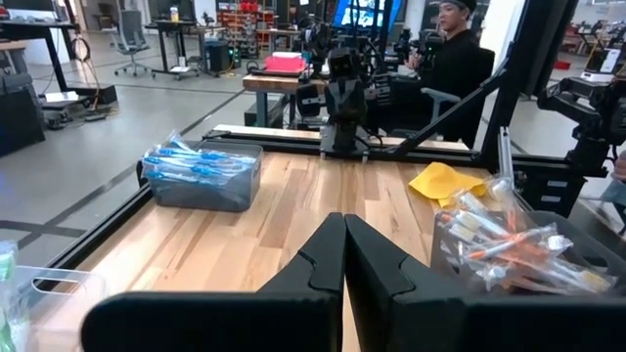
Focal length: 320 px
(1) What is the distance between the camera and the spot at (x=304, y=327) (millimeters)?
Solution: 35 millimeters
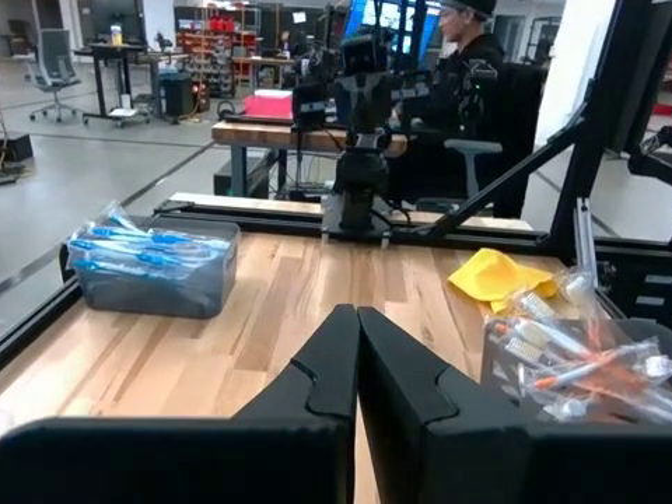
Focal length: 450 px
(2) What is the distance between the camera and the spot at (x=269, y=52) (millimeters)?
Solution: 5270 millimeters
